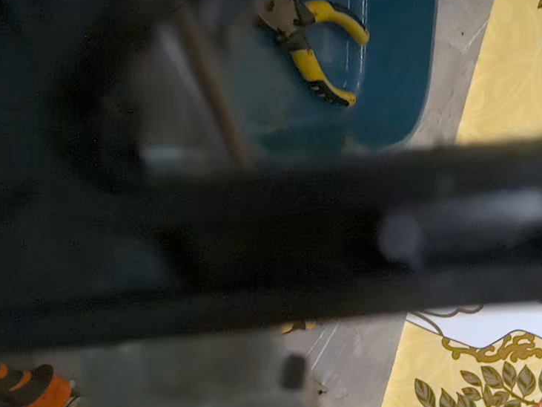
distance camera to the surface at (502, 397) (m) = 0.583
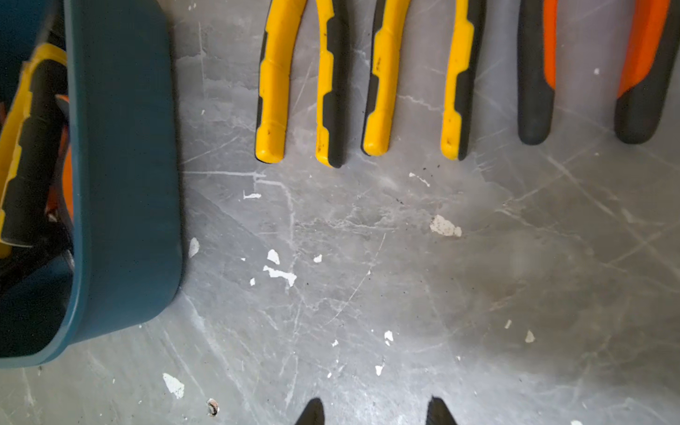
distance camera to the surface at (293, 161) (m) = 0.190
